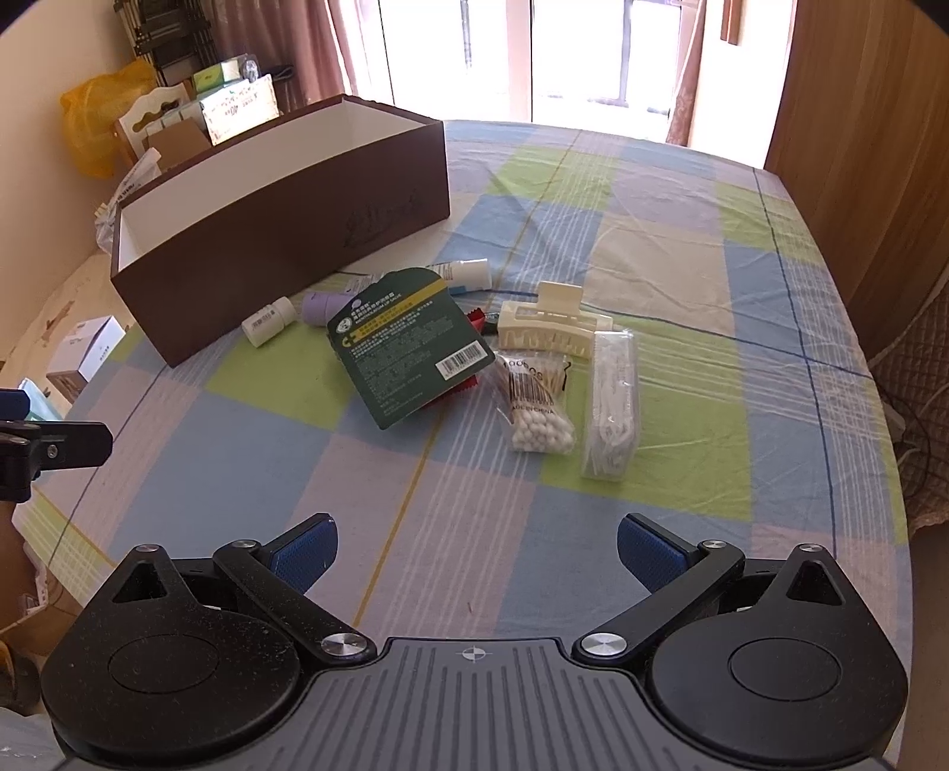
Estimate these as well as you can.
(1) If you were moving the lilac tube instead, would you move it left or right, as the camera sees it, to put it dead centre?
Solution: Right.
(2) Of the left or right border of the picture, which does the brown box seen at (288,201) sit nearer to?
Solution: Left.
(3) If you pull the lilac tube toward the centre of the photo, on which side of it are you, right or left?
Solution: Right.
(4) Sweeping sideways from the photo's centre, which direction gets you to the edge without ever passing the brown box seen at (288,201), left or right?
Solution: Right.
